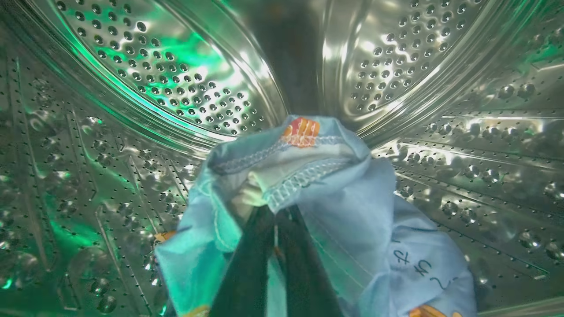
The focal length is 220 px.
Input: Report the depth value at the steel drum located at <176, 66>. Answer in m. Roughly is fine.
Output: 0.26 m
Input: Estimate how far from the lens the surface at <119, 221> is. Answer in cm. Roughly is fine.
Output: 22 cm
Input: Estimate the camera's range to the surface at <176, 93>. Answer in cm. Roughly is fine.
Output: 29 cm
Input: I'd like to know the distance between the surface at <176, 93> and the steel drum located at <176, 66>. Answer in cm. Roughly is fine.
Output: 4 cm
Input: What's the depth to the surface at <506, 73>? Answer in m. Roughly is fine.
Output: 0.20 m
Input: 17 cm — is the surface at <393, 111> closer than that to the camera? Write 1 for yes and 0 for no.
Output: 0
